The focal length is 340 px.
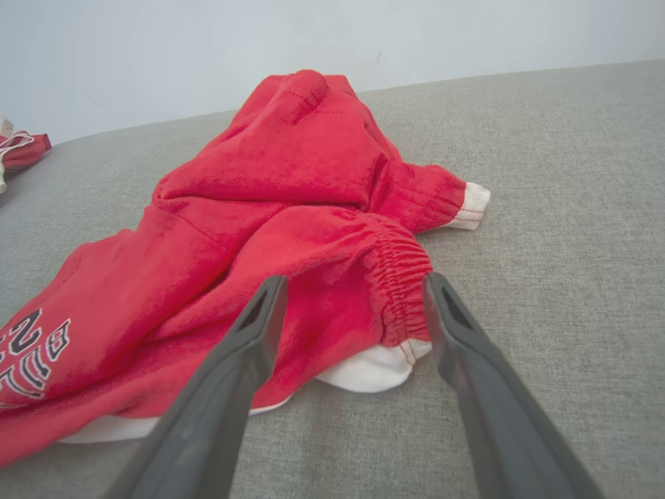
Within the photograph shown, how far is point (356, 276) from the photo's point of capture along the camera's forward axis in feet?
0.411

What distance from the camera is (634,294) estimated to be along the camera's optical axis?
5.00 inches

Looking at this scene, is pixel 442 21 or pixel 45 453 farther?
pixel 442 21

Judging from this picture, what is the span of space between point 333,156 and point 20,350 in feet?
0.570

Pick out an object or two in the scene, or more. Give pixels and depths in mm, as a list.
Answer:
- garment (255, 229): 162 mm

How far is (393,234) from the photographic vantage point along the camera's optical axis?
0.124 metres

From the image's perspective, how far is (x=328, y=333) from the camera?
131 mm

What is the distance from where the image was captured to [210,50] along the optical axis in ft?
1.986

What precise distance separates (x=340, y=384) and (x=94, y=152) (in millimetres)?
450

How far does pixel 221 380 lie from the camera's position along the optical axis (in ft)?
0.242

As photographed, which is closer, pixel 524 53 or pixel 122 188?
pixel 122 188

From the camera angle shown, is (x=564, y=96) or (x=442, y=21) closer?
(x=564, y=96)

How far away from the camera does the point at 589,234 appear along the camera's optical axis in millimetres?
153

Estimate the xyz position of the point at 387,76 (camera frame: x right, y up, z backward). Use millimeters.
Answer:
(90, 276, -553)

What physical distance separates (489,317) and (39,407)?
8.05 inches

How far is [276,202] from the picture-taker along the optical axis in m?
0.169

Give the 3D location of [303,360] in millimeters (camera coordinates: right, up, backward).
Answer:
(-11, -44, -132)

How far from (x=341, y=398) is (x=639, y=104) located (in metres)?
0.292
